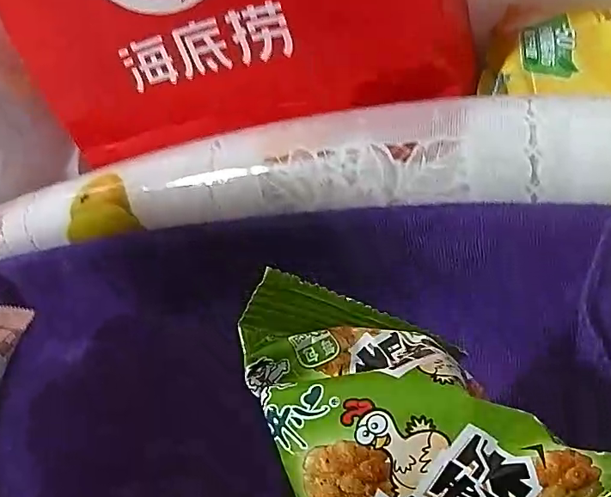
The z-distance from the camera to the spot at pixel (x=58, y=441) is 20.6 centimeters.
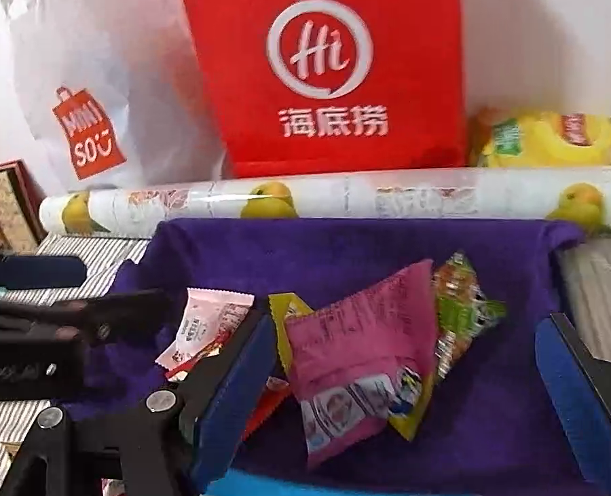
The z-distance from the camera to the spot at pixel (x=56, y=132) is 40.7 centimeters.
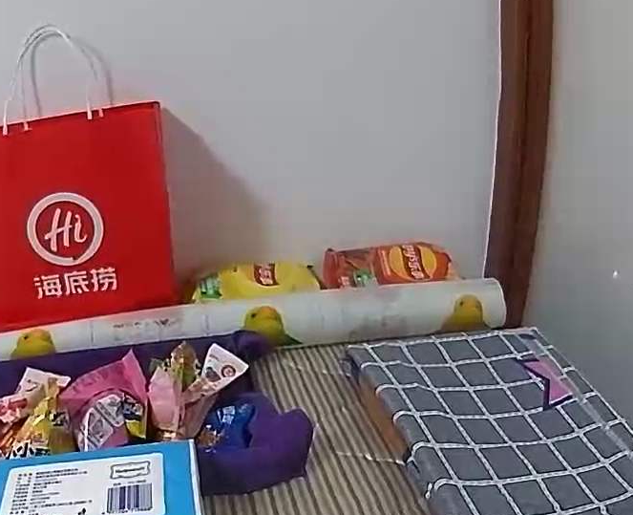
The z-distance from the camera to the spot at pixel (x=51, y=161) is 56.5 centimeters.
